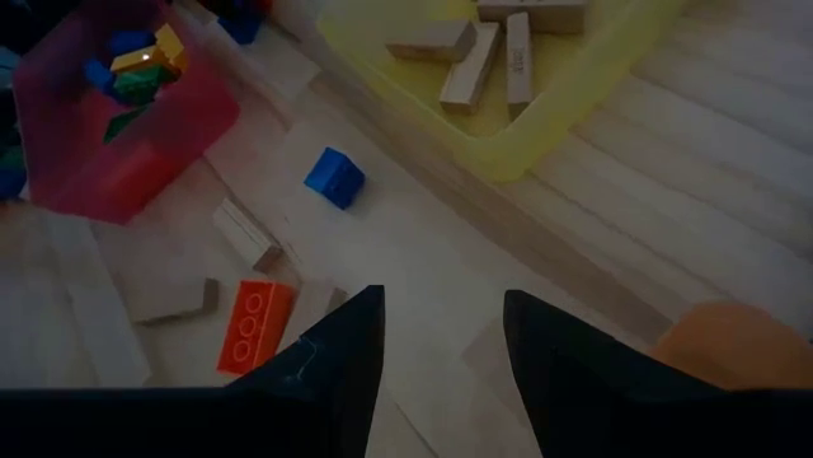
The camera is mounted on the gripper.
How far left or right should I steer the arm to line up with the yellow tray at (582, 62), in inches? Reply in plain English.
The lateral shift required before the jaws line up with the yellow tray at (582, 62) is 3.2 in right.

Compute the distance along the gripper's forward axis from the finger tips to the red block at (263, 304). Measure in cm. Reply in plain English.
The forward offset of the red block at (263, 304) from the gripper's fingertips along the gripper's axis is 14.9 cm.

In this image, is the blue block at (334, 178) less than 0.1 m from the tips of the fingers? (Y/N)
N

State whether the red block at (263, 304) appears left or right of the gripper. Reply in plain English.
With the gripper as reference, the red block at (263, 304) sits to the left.

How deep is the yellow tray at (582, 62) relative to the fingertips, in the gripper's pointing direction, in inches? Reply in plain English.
Looking down the gripper's axis, the fingertips are behind the yellow tray at (582, 62) by 5.5 in.

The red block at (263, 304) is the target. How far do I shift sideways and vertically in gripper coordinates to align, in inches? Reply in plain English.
The alignment correction needed for the red block at (263, 304) in the gripper's own frame is 4.4 in left and 3.6 in down.

